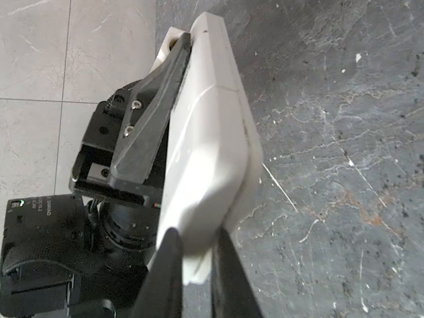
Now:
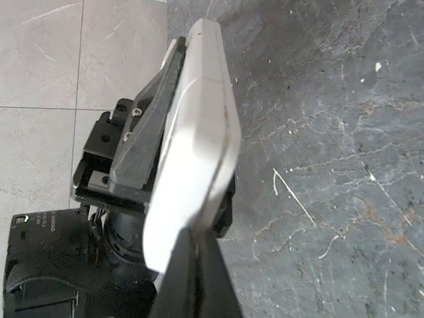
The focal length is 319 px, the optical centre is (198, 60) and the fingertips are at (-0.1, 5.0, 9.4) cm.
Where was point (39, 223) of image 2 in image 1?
[34, 207]
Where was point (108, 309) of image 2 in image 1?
[103, 291]
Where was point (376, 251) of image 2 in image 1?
[353, 232]
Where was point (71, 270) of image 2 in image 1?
[67, 253]
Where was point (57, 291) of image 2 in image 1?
[53, 274]
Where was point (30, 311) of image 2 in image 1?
[25, 294]
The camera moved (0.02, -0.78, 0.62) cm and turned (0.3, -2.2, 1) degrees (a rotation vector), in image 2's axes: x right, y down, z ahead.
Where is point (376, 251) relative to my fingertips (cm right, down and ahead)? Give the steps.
Match in image 1: (353, 232)
Lens distortion: small
With the camera's turn undone = (353, 232) rotated by (-0.3, 2.2, -1) degrees = (372, 235)
Disparity in y = 235 − 251 = -16 px
Pixels from centre = 235 − 60 = 175 px
Depth = (focal length × move down − pixels from centre × move ahead) / disparity = (319 × (-0.78) − 175 × 0.62) / (-16) = (-248.82 − 108.5) / (-16) = -357.32 / (-16) = 22.3 cm
Right of the camera ≈ 12.5 cm
Down from the camera ≈ 12.5 cm
Offset = (right, down, depth) − fingertips = (12.5, 12.5, 22.3) − (-0.1, 5.0, 9.4) = (12.6, 7.5, 12.9) cm
Is that point where the fingertips would close? no
